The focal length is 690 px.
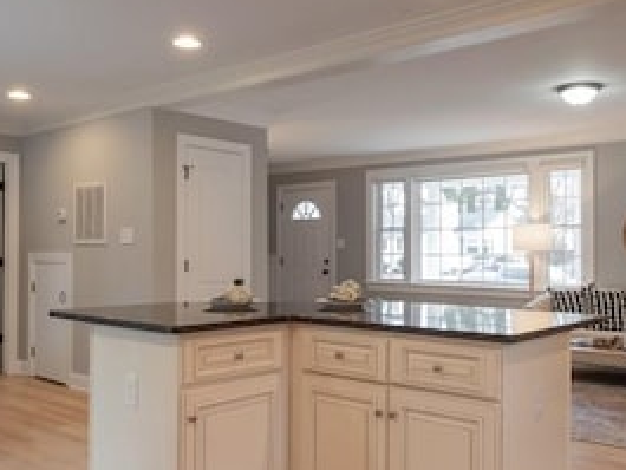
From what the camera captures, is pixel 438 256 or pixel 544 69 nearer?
pixel 544 69

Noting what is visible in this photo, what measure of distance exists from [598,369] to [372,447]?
14.9 feet

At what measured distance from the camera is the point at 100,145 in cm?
591

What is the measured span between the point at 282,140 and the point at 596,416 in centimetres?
428

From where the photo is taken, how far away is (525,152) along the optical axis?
7368 millimetres

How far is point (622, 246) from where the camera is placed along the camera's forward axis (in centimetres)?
669

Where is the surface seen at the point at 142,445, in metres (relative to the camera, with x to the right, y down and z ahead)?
(-0.66, 0.83, 2.70)

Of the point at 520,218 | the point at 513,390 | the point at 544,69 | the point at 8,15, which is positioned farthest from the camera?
the point at 520,218

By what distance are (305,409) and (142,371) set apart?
0.70 meters

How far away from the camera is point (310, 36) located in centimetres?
389

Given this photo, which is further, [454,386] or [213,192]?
[213,192]

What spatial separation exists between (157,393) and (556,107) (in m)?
4.47

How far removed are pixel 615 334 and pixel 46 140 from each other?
17.9 ft

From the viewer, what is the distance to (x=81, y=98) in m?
5.47

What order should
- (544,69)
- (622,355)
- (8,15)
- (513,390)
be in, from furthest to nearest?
(622,355) > (544,69) > (8,15) > (513,390)

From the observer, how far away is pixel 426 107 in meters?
5.84

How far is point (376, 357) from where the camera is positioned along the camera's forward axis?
2673 millimetres

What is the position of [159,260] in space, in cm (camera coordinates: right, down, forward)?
(-120, 21, 543)

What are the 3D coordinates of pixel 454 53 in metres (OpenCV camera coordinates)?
(0.88, -1.11, 4.23)

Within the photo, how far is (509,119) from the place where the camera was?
6.35 meters

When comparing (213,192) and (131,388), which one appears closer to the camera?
(131,388)

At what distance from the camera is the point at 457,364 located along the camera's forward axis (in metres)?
2.45

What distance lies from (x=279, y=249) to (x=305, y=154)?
5.64 ft
